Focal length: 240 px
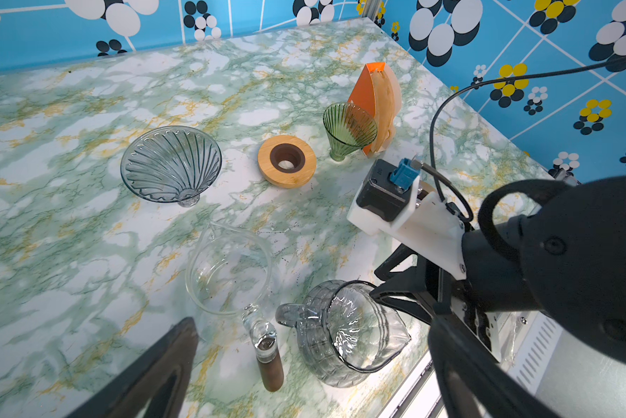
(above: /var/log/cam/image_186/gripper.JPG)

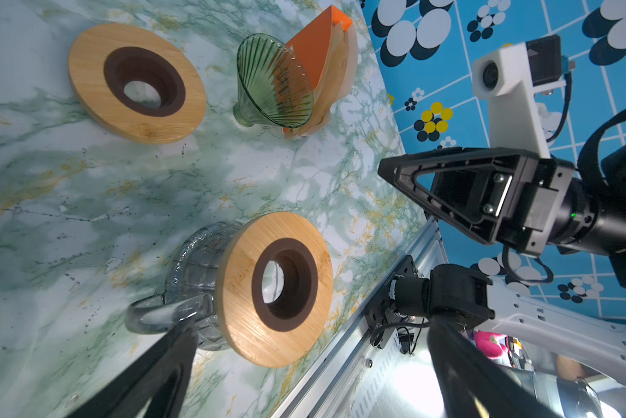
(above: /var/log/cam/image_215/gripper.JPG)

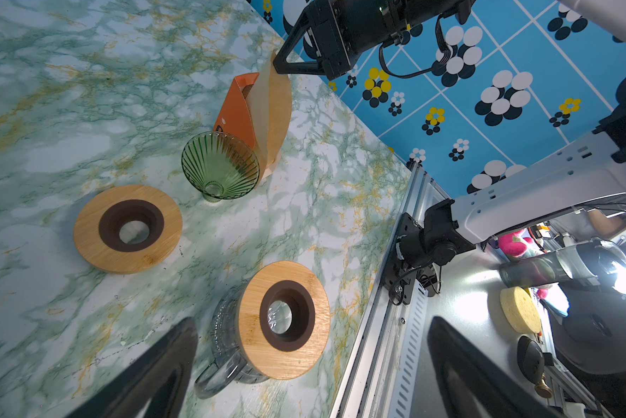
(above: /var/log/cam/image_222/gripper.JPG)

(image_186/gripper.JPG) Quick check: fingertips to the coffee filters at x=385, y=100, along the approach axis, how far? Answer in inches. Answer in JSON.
{"answer_in": 15.5}
